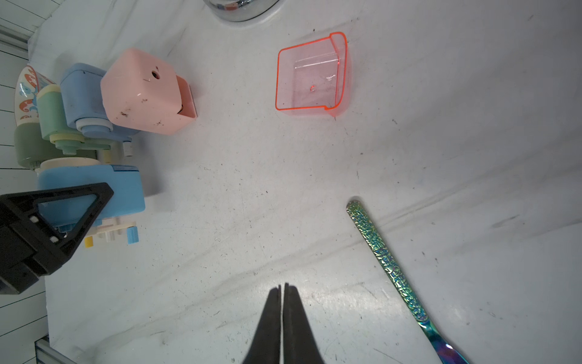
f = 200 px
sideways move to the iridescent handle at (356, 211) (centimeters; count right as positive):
6.5
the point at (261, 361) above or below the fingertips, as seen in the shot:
below
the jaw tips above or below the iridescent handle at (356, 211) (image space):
below
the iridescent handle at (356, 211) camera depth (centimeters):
18.2
